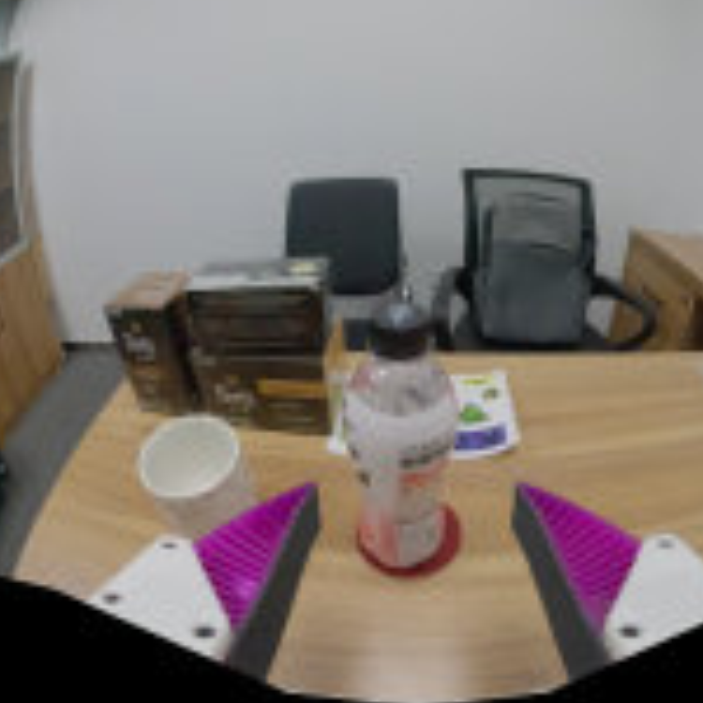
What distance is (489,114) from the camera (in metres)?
1.26

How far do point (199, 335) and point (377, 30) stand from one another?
4.525ft

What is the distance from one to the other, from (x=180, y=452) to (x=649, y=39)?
1957 millimetres

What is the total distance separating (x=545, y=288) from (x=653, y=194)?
927 millimetres

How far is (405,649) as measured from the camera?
0.23 metres

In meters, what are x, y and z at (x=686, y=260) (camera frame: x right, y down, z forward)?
(0.925, -0.255, 0.842)

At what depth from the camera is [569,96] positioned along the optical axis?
3.806 ft

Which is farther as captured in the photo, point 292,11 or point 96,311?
point 96,311

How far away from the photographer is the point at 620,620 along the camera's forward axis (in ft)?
0.19

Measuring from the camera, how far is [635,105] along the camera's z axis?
3.632 ft

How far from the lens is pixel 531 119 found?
1242 millimetres

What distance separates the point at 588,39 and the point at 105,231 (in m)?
2.28

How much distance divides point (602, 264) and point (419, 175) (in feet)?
2.88

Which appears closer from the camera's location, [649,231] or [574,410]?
[574,410]

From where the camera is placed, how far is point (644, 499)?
0.30m

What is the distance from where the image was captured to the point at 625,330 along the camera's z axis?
1.18 meters

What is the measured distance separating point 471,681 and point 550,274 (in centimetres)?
101.6

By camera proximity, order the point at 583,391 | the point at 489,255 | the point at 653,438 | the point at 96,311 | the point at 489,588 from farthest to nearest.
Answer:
the point at 96,311 > the point at 489,255 > the point at 583,391 > the point at 653,438 > the point at 489,588

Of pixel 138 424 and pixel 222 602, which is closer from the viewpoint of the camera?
pixel 222 602

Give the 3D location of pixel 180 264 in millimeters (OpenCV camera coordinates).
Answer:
(-797, -383, 1738)

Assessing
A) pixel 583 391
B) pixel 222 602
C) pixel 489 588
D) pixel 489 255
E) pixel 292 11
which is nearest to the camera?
pixel 222 602

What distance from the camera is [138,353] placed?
421 mm

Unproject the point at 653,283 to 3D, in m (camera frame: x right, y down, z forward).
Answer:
(0.898, -0.202, 0.976)
